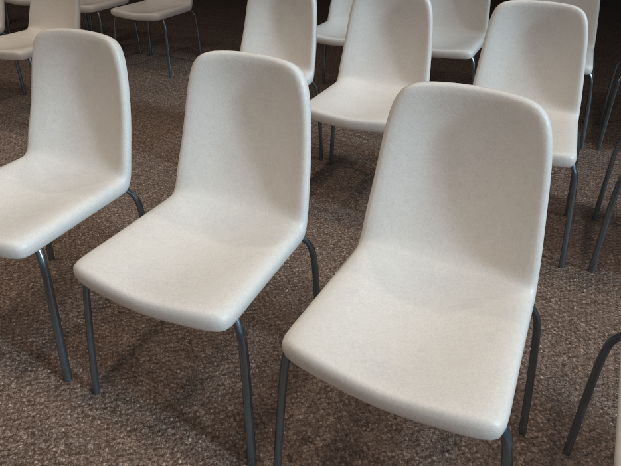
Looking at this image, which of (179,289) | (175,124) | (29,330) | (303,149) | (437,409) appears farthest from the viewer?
(175,124)

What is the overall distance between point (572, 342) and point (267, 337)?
96cm

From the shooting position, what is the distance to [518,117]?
1269 mm

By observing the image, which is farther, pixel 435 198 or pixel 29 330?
pixel 29 330

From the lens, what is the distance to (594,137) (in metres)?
3.32

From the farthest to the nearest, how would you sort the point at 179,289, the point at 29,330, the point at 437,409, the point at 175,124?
the point at 175,124 > the point at 29,330 > the point at 179,289 > the point at 437,409

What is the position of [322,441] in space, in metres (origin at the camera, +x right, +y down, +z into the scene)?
(0.03, 0.53, 1.61)

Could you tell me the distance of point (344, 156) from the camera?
307cm

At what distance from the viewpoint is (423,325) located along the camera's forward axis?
1302mm

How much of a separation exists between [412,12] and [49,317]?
1877 mm

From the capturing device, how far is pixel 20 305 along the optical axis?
2.03 meters

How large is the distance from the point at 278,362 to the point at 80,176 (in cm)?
85

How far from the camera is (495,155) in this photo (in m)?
1.35

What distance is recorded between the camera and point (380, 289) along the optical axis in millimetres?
1390

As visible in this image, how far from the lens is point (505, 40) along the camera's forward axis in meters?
2.34

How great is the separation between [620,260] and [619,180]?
1.35 ft

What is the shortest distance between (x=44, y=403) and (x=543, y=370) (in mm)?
1436

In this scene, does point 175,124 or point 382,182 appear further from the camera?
point 175,124

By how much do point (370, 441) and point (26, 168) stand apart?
1.33 metres

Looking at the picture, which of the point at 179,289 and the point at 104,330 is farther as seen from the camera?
the point at 104,330

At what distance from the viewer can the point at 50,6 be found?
11.2ft

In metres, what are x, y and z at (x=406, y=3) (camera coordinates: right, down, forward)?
(0.43, -1.01, 2.47)

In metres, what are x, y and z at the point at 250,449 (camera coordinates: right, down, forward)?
(-0.15, 0.52, 1.51)
